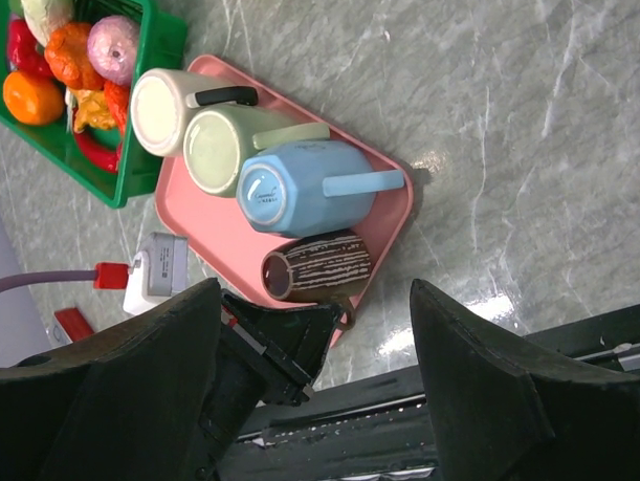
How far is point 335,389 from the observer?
45.4 centimetres

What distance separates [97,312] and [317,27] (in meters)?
0.584

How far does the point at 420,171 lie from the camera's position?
357 millimetres

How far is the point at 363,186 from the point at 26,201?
2.431ft

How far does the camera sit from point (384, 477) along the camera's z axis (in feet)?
1.408

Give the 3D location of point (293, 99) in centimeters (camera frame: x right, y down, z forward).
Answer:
(-2.6, -14.3, 41.5)

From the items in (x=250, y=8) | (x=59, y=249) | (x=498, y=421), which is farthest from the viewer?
(x=59, y=249)

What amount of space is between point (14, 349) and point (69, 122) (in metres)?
0.475

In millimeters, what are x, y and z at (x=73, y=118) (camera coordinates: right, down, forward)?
(-370, -183, 620)

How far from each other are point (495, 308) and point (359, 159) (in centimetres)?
17.4

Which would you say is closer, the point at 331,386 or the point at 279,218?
the point at 279,218

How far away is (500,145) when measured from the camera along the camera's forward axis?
1.046ft

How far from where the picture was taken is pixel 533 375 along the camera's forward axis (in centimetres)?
6.2

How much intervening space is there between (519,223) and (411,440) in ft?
0.781

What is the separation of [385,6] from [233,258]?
1.023ft

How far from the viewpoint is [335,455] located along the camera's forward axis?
0.464 metres

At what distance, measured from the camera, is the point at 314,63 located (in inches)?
15.60

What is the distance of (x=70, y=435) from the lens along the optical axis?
6.5cm

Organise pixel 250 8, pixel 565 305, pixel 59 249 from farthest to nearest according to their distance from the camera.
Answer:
pixel 59 249 → pixel 250 8 → pixel 565 305

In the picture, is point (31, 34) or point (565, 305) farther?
point (31, 34)

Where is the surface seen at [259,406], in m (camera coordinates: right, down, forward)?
(-0.078, 0.211, 0.528)

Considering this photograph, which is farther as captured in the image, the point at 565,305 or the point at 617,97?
the point at 565,305

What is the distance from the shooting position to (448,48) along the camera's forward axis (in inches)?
12.90
